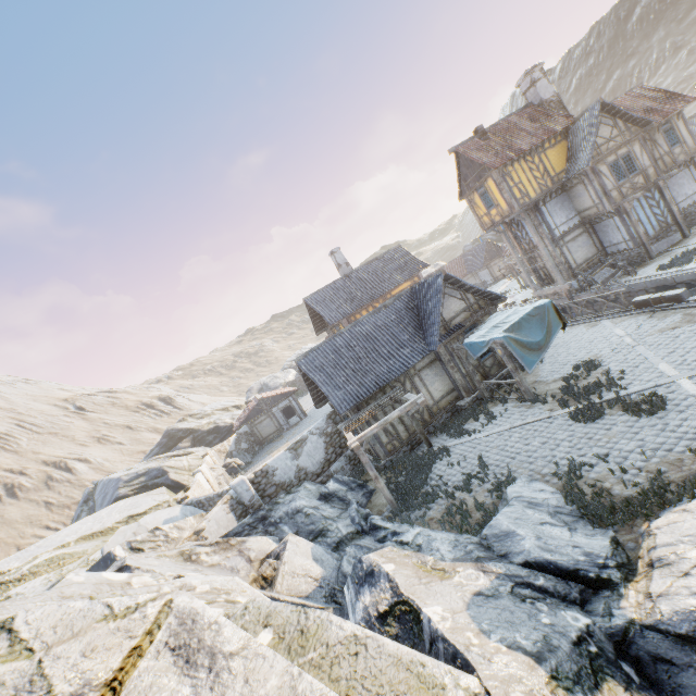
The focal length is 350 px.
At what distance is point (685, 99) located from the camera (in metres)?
22.6

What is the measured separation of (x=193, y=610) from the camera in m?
3.99

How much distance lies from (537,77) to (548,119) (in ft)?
11.0

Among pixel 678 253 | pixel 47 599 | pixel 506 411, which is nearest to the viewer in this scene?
pixel 47 599

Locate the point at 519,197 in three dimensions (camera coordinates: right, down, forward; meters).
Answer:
(11.04, -9.71, 22.44)

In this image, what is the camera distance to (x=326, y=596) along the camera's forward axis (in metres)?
8.61

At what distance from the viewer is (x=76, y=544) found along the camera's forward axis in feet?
61.8

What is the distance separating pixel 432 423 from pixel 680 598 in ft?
38.0

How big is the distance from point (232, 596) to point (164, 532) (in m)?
8.13

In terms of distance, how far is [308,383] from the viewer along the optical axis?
18.4 meters

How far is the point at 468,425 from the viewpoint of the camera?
15.3 m

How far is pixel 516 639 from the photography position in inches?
195

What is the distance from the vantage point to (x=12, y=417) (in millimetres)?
61656

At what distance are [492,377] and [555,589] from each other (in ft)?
39.4

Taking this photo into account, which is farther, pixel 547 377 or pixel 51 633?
pixel 547 377

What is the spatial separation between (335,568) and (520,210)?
2367 cm

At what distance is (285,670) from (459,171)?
28217 mm

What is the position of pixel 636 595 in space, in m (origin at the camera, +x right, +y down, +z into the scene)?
(4.79, 4.10, 5.77)

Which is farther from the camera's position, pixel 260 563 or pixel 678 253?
pixel 678 253

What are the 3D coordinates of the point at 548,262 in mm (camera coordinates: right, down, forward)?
(13684, -5822, 23734)

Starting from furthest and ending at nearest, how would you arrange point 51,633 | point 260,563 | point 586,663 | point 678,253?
point 678,253 → point 260,563 → point 586,663 → point 51,633

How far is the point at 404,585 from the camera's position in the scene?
6.30m
